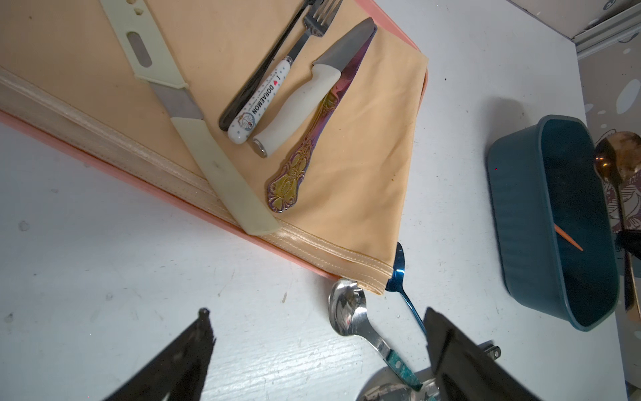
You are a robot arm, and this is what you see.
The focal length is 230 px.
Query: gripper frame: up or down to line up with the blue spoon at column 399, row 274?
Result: down
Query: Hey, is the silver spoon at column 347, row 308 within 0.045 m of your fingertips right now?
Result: no
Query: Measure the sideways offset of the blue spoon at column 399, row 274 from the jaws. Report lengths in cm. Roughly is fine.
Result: right: 8 cm
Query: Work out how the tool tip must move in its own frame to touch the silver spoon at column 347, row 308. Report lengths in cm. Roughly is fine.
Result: right: 2 cm, down: 8 cm and forward: 7 cm
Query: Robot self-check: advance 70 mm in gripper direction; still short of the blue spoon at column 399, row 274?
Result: yes
